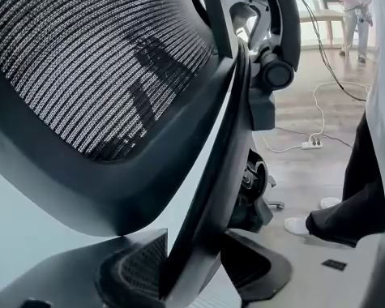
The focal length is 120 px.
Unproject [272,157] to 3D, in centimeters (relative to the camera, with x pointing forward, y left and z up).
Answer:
(96.0, -70.2, -1.7)

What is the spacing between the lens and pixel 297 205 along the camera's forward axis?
2.183 ft

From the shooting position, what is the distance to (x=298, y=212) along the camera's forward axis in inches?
25.14

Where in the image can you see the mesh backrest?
(95, 69)

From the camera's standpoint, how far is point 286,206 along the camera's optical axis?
713 millimetres

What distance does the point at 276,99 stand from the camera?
1235 mm

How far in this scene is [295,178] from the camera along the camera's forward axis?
2.511 ft

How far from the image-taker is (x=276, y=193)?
0.800m

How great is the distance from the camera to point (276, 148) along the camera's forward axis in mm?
976

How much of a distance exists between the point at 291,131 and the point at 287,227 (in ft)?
2.731

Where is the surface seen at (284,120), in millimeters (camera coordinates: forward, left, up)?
(1052, -909, 361)

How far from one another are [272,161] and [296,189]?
0.993ft

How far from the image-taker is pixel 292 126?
0.974m
